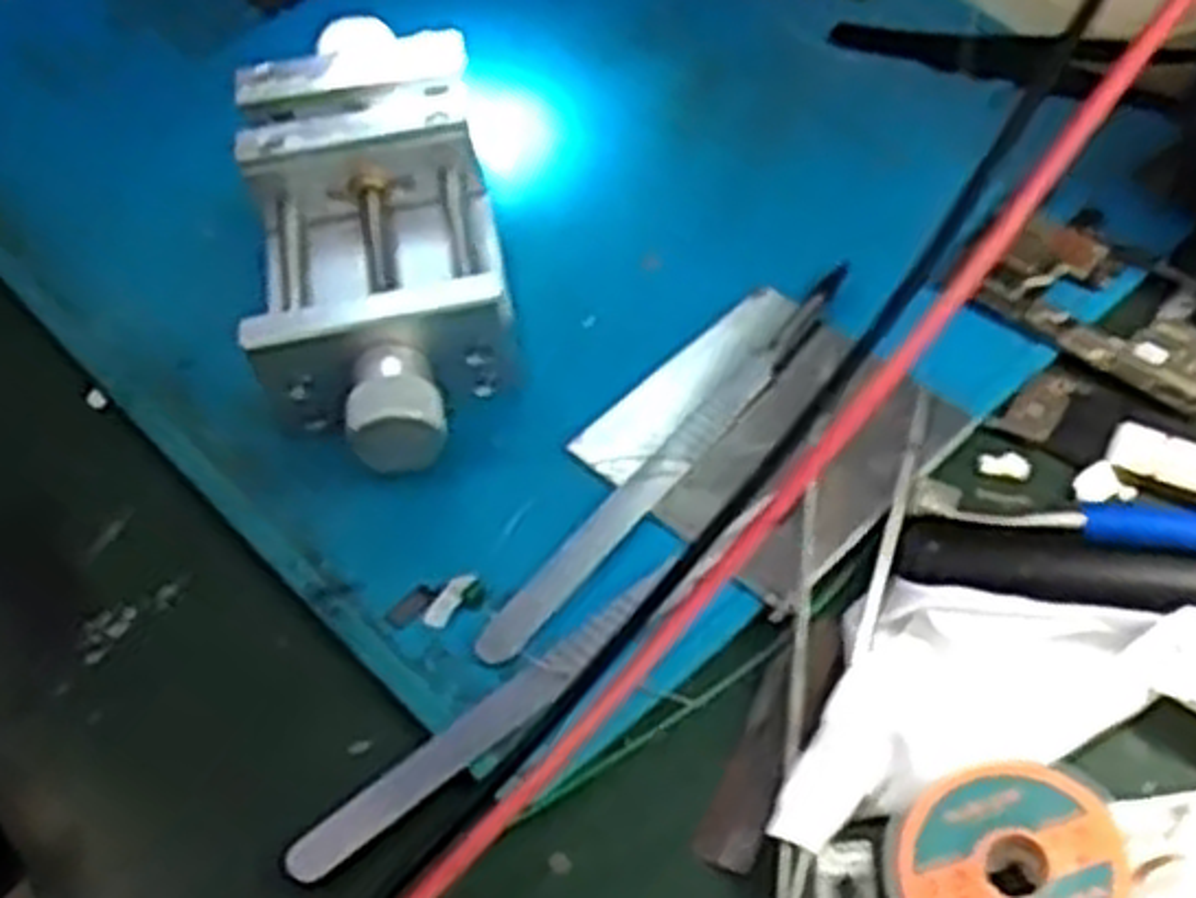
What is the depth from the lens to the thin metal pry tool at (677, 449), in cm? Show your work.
Edge pixels: (841, 264), (474, 657)
True size across the view ≈ 12.0 cm
Size in pixels = √((841 − 474)² + (657 − 264)²) = 538 px
Focal length ≈ 1490 px
Depth = focal length × true size / size in pixels = 1490 × 12.0 / 538 = 33.2 cm
